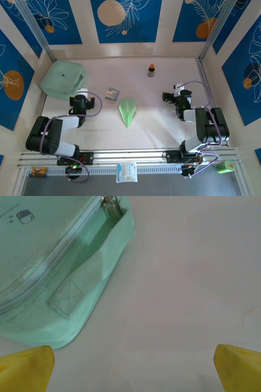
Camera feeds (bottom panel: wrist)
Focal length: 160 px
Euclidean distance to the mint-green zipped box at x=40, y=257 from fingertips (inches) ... 4.0
